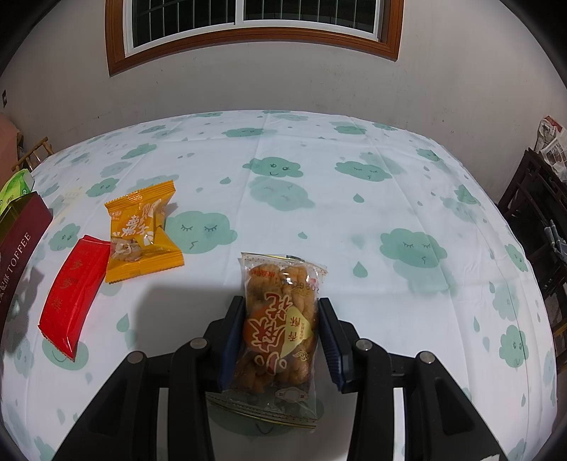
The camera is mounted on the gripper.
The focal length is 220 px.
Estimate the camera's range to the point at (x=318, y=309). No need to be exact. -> 11 cm
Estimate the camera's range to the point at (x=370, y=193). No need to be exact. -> 21 cm
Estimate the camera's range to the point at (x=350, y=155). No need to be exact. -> 27 cm
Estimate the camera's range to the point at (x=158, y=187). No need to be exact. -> 15 cm
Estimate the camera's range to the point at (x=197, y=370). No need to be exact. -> 6 cm
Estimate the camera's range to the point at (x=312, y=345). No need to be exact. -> 10 cm
